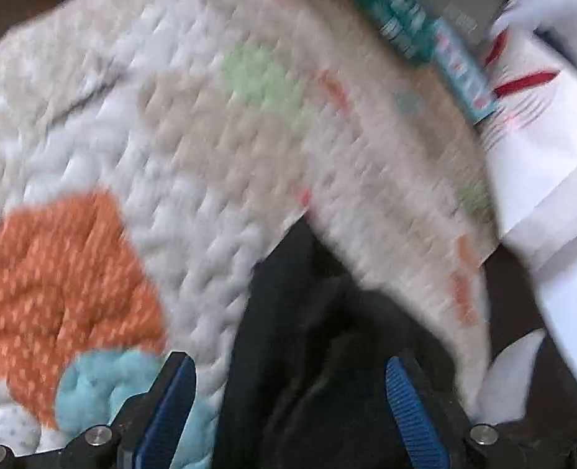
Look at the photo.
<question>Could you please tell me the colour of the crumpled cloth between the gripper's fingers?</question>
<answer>The crumpled cloth is black.</answer>
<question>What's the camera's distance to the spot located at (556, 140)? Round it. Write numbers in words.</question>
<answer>fifty-seven centimetres</answer>
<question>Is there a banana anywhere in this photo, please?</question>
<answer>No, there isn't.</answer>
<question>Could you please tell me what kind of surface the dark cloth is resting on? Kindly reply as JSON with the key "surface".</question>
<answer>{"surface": "quilted fabric"}</answer>
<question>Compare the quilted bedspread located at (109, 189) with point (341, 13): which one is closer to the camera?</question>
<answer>the quilted bedspread located at (109, 189)</answer>
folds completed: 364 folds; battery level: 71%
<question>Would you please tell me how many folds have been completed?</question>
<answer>364 folds</answer>
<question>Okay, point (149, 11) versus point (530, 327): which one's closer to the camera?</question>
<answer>point (149, 11)</answer>
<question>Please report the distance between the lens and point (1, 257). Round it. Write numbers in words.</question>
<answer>eleven centimetres</answer>
